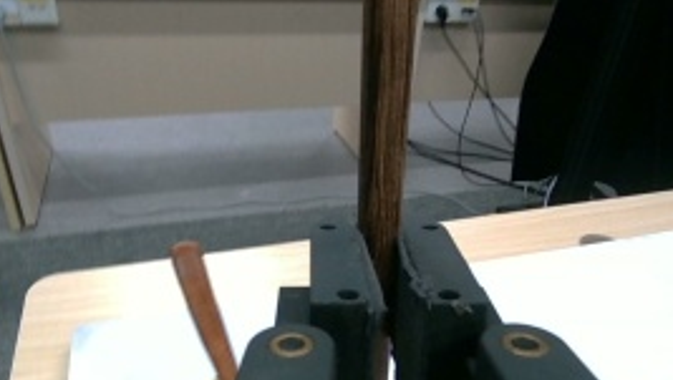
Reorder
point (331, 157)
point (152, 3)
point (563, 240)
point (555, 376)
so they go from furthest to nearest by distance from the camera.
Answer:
point (331, 157) > point (152, 3) > point (563, 240) > point (555, 376)

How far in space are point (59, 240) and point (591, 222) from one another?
4.813ft

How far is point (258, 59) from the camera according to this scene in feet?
5.263

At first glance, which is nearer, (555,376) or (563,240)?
(555,376)

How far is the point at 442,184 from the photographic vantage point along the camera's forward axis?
2066 mm

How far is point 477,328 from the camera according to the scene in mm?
77

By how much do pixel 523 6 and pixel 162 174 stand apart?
1.354m

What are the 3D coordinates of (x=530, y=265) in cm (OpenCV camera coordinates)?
(17.7, 7.0, 49.9)

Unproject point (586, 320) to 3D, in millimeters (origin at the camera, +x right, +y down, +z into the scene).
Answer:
(201, 106, 436)

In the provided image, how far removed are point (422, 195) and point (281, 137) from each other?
2.331 ft

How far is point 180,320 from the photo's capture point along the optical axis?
403mm

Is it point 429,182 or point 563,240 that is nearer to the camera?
point 563,240

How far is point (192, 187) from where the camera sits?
1.930 m

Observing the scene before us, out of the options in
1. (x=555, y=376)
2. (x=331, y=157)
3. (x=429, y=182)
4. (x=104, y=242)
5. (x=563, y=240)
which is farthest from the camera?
(x=331, y=157)

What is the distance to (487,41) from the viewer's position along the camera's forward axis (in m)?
1.814

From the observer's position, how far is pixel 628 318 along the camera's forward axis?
44.2 centimetres

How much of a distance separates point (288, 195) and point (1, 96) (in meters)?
0.912

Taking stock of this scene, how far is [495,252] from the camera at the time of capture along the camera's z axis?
0.544 metres

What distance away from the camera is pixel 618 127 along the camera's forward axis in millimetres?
1587

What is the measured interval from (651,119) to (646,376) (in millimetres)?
1347

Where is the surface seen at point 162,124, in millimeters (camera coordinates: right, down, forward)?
(-757, -282, 2383)

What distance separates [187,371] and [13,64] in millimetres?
1349

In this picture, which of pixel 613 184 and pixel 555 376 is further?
pixel 613 184
